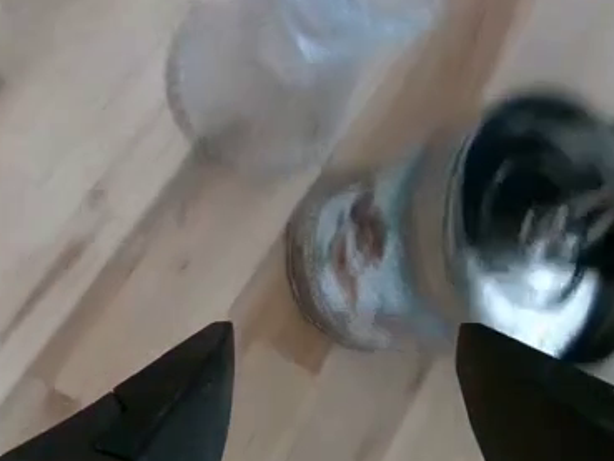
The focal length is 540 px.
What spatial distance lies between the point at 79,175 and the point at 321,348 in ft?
0.359

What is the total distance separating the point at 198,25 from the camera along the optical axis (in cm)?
20.3

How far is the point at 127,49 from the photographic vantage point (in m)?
0.192

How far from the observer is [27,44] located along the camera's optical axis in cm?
17.9

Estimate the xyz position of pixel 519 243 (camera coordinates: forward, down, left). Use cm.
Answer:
(14.2, 0.4, -5.6)

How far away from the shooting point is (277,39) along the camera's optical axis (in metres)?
0.216

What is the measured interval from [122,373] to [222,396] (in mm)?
103

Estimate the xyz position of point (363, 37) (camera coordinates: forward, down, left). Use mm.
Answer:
(231, -82, -24)

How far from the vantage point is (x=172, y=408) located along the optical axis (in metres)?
0.067

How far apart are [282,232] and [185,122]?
2.14 inches

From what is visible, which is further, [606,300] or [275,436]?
[275,436]

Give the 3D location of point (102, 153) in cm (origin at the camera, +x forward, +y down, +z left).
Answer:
(18.5, -2.6, 7.1)

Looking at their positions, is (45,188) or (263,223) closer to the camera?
(45,188)

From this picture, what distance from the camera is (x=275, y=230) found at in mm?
207

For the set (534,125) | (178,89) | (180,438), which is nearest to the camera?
(180,438)

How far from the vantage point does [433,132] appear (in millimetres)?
241

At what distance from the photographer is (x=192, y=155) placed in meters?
0.197

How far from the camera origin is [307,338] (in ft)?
0.679

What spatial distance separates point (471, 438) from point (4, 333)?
191 mm

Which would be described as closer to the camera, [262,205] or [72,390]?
[72,390]

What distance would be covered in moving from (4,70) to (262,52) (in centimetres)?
9.1

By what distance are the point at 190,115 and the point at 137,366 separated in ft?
0.302

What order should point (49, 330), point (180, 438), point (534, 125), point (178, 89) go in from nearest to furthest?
point (180, 438) → point (534, 125) → point (49, 330) → point (178, 89)
